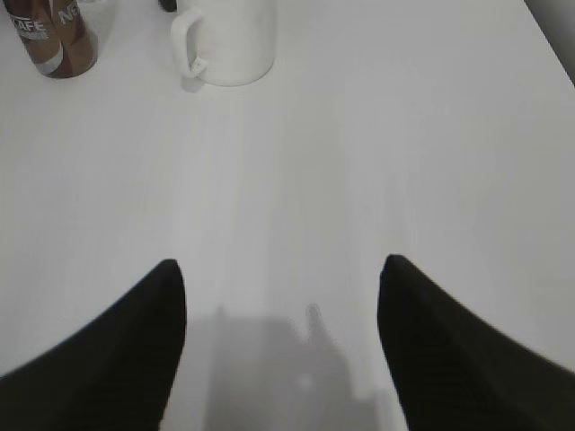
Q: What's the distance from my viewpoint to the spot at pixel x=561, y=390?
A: 2.5 in
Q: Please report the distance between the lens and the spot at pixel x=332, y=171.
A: 12.6 in
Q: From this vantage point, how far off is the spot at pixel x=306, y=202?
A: 11.9 in
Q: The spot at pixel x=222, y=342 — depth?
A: 9.6 in
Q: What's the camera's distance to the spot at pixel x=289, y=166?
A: 12.7 in
